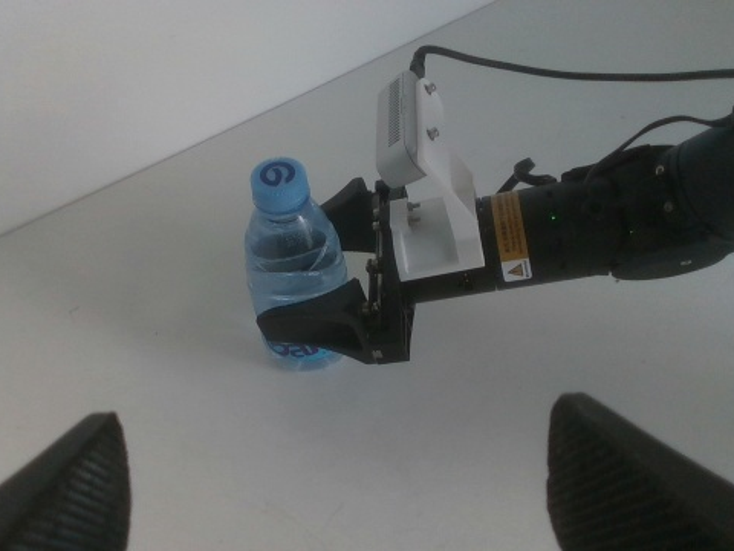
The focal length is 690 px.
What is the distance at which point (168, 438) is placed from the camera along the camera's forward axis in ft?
1.516

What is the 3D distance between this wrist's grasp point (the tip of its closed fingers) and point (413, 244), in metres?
0.262

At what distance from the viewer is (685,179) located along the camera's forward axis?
348mm

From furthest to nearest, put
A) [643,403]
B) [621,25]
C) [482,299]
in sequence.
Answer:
[621,25] > [482,299] > [643,403]

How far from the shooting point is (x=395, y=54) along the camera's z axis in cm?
73.8

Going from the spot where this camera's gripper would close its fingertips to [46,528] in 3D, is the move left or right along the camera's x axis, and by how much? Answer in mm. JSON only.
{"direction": "left", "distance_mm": 36}

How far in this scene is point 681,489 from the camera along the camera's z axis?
0.284ft

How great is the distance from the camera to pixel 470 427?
455mm

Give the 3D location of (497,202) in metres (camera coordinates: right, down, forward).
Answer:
(0.071, -0.040, 0.384)

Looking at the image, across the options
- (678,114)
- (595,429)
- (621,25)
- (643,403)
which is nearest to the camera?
(595,429)

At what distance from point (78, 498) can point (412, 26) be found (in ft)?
2.224

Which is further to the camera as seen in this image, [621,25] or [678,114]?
[621,25]

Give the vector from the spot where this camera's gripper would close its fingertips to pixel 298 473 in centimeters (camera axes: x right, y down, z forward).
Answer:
(-4.0, 9.5, 32.1)

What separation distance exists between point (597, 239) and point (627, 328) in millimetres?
157

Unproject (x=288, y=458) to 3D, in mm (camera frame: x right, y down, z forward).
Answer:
(-51, 119, 448)

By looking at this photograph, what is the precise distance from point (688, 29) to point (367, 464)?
0.572 metres

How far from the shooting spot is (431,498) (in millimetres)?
426

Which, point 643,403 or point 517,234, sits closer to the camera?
point 517,234

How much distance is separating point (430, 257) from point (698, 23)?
536mm

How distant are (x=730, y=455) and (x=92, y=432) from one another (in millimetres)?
429

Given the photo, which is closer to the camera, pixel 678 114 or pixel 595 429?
pixel 595 429

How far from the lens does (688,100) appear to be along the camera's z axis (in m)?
0.658

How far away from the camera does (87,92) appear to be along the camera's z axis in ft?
1.804

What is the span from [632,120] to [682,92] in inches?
2.48

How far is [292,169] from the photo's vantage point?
375 mm

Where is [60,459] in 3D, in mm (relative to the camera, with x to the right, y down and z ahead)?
(-43, 26, 95)

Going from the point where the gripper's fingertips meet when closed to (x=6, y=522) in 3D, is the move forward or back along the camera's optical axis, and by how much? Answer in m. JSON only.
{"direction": "back", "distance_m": 0.040}
